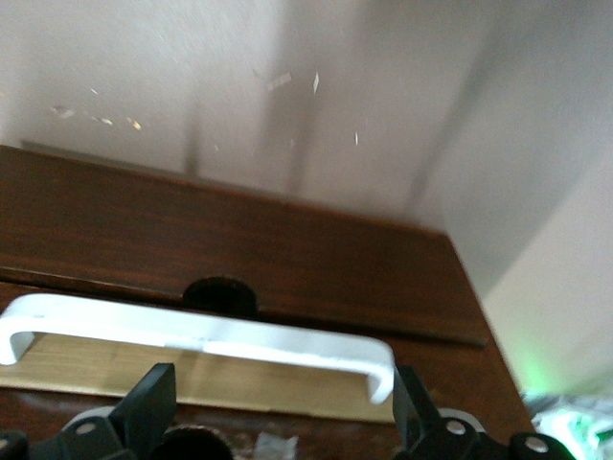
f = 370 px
From where this photo was taken, how far away is the handle at (206,334)? (in metres) Roughly is fine. Reply in plain English. -> Its depth is about 0.15 meters.
Checking: how far is point (380,251) from my camera right now? (in metres) Roughly is fine. Reply in plain English. -> About 0.26 meters.
I'd like the distance from the camera to point (170,233). (in metres) Roughly is fine. Reply in plain English. -> About 0.22 meters from the camera.
I'd like the distance from the camera to point (462,163). (in metres) Roughly is fine. Reply in plain English. -> Looks like 0.27 meters.
